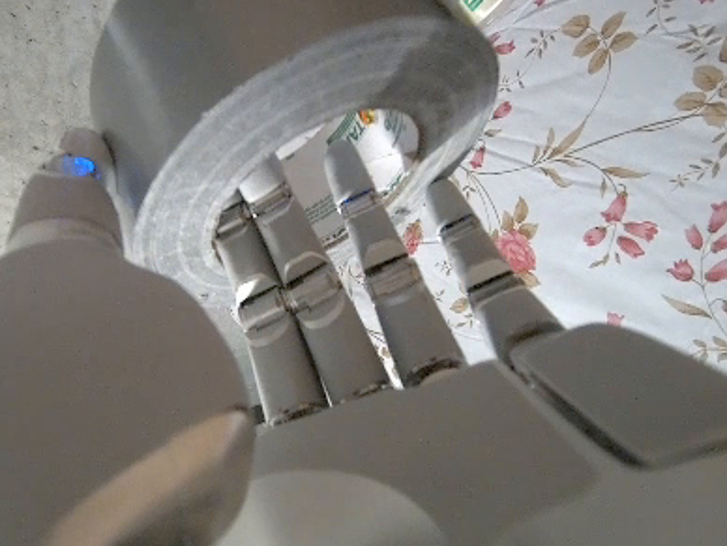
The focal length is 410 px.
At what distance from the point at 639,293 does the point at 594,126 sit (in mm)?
159

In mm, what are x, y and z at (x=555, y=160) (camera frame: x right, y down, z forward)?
(200, -110, 504)

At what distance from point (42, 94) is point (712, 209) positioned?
0.958 m

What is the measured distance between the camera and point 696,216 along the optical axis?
1.407 ft

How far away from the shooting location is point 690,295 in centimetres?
43.3

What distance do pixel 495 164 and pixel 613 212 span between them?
5.33 inches

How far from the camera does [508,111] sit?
1.755 feet

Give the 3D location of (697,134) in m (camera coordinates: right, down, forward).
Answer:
(0.281, -0.108, 0.428)

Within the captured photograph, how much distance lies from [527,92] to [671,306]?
25.0cm

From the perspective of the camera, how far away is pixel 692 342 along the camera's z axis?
432 millimetres

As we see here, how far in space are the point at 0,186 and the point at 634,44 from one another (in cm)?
96.7

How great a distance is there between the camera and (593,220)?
0.482 m

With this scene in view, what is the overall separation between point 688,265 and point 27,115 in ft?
3.192

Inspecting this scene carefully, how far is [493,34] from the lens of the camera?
1.790 feet

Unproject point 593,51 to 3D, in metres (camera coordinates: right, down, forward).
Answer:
(0.222, -0.202, 0.478)

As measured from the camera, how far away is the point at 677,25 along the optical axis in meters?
0.435

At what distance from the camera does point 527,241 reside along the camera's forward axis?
52.5 centimetres

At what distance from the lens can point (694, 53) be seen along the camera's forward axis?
429mm
